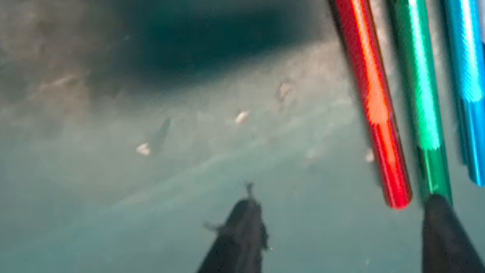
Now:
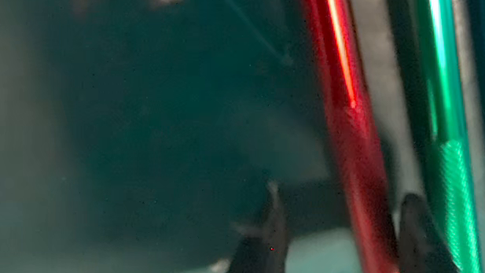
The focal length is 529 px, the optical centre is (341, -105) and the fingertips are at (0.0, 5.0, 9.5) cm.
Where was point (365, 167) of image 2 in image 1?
[353, 21]
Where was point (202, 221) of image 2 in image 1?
[231, 71]
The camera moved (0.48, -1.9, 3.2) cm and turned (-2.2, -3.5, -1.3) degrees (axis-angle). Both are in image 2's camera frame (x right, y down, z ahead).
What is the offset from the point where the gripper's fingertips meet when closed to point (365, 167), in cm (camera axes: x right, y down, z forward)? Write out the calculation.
Same point in image 1: (353, 21)
Lens distortion: small
Corrected for the turn = (353, 21) rotated by (2.2, 3.5, 1.3) degrees = (383, 1)
Shift in y = 1 - 167 = -166 px
Pixels from centre = 1 - (-105) = 106 px
Depth = (focal length * move down - pixels from centre * move ahead) / shift = (529 * (-1.9) - 106 * 3.2) / (-166) = (-1005.1 - 339.2) / (-166) = -1344.3 / (-166) = 8.1 cm
Right of the camera: about 0.4 cm
Down from the camera: about 3.9 cm
Offset = (right, down, depth) - fingertips = (0.4, 3.9, 8.1) - (0.0, 5.0, 9.5) = (0.4, -1.1, -1.4) cm
Would the fingertips close on that exact spot? maybe
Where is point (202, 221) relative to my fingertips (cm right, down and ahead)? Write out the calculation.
Same point in image 1: (231, 71)
Lens distortion: small
Corrected for the turn = (231, 71) rotated by (2.2, 3.5, 1.3) degrees = (262, 45)
Shift in y = 45 - 221 = -176 px
Pixels from centre = 45 - (-105) = 150 px
Depth = (focal length * move down - pixels from centre * move ahead) / shift = (529 * (-1.9) - 150 * 3.2) / (-176) = (-1005.1 - 480) / (-176) = -1485.1 / (-176) = 8.4 cm
Right of the camera: about -2.2 cm
Down from the camera: about 4.9 cm
Offset = (right, down, depth) - fingertips = (-2.2, 4.9, 8.4) - (0.0, 5.0, 9.5) = (-2.2, -0.1, -1.1) cm
Would the fingertips close on that exact spot? maybe
